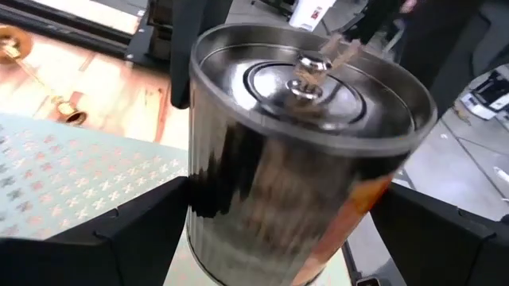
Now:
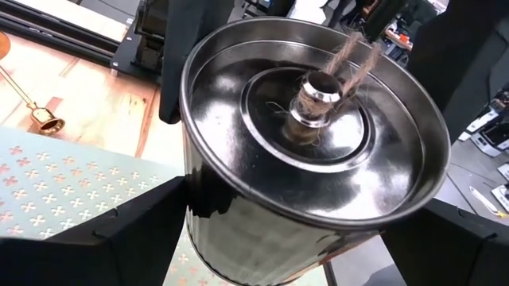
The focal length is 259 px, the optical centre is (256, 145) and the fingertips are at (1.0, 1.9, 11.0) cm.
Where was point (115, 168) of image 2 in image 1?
[138, 153]
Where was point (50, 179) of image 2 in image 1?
[80, 165]
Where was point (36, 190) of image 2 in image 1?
[68, 174]
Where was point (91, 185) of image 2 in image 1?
[118, 168]
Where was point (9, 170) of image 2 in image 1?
[43, 157]
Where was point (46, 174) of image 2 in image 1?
[76, 160]
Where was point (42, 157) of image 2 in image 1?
[71, 146]
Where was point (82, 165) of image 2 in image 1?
[107, 152]
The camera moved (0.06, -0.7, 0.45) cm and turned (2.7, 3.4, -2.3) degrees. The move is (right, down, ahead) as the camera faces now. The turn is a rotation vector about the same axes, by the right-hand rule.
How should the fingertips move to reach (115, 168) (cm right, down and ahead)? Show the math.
In image 1: (138, 153)
Lens distortion: small
Without the rotation = (138, 153) rotated by (-2.7, -3.4, 2.3) degrees = (118, 160)
Disparity in y = 160 - 168 = -8 px, too small to triangulate
Estimated depth: about 24.3 cm
Right of the camera: about -13.4 cm
Down from the camera: about 2.2 cm
From the fingertips = (right, down, depth) - fingertips = (-13.4, 2.2, 24.3) - (1.0, 1.9, 11.0) = (-14.4, 0.3, 13.3) cm
Between the fingers? no
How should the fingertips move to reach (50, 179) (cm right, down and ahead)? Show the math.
In image 1: (80, 165)
Lens distortion: small
Without the rotation = (80, 165) rotated by (-2.7, -3.4, 2.3) degrees = (55, 171)
Disparity in y = 171 - 179 = -8 px, too small to triangulate
Estimated depth: about 20.7 cm
Right of the camera: about -16.8 cm
Down from the camera: about 2.8 cm
From the fingertips = (right, down, depth) - fingertips = (-16.8, 2.8, 20.7) - (1.0, 1.9, 11.0) = (-17.8, 0.9, 9.7) cm
Between the fingers? no
